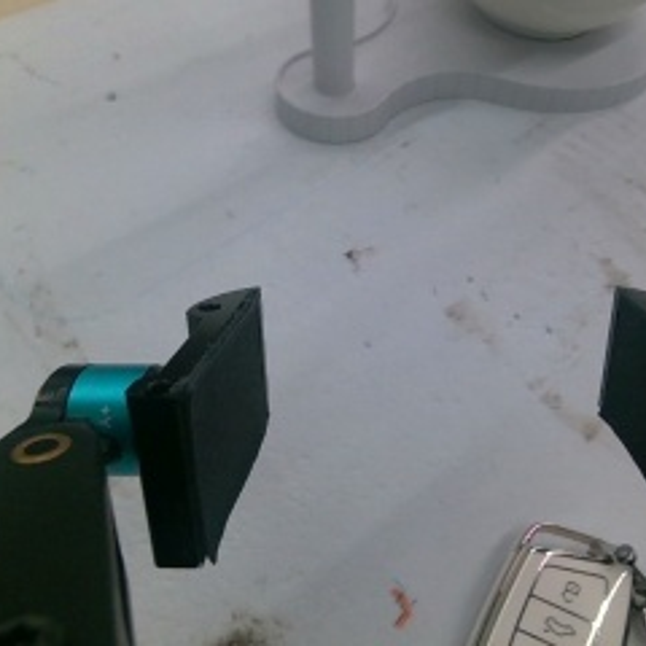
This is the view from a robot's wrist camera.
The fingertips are 10 cm off the tabletop.
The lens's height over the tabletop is 20 cm.
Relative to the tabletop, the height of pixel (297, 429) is 0 cm.
